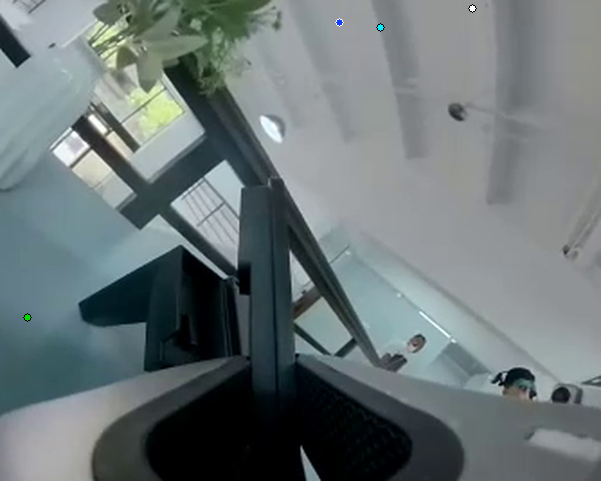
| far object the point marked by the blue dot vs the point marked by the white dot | The point marked by the blue dot. |
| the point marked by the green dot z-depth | 11 cm. |
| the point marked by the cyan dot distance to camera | 265 cm. |
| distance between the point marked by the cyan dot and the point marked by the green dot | 379 cm. |
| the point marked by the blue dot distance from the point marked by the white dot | 182 cm. |
